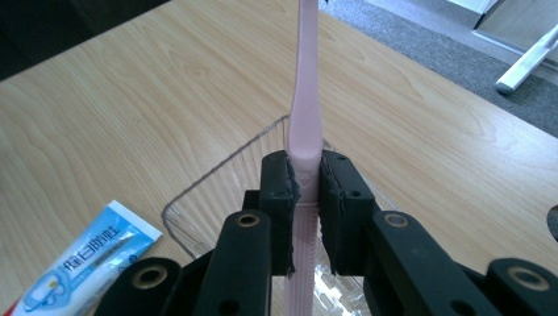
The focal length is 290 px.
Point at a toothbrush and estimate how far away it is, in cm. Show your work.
Location: (304, 138)
Opposite edges: (288, 157), (320, 158)
Apparent span = √((320 - 288)² + (158 - 157)²) = 32 px
Real span ≈ 1.0 cm
Distance from the camera = focal length · real span / apparent span = 290 · 1.0 / 32 = 9.1 cm
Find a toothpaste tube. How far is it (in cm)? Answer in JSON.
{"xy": [117, 238], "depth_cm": 23.2}
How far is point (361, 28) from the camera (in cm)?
134.8
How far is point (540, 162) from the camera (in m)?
0.269
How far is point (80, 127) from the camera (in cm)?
31.1
